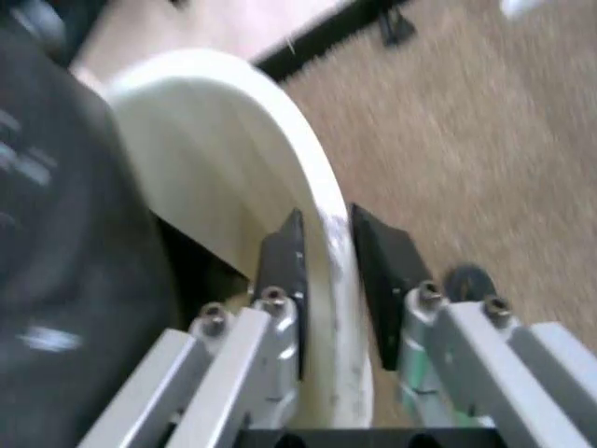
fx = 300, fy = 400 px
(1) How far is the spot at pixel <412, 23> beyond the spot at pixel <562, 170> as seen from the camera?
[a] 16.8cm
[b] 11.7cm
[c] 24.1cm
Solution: b
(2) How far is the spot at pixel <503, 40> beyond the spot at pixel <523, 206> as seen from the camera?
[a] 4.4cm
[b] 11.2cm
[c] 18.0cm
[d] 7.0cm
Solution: d
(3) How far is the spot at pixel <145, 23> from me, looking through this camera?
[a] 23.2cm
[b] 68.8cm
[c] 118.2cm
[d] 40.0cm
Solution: d
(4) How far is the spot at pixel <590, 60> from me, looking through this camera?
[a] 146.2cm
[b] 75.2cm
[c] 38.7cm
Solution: c
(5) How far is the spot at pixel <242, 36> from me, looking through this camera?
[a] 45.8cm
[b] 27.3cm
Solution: a
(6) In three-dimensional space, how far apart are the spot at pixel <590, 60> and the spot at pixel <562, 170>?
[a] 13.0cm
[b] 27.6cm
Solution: a
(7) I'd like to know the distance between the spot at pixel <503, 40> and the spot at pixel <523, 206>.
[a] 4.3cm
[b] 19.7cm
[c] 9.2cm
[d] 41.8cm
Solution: b
